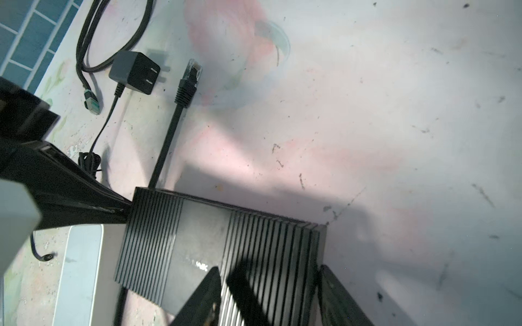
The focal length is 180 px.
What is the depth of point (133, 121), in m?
0.224
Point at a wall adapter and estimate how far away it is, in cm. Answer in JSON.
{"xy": [134, 70], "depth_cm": 19.8}
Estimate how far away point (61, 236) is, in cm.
25.1
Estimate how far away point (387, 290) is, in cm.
9.3
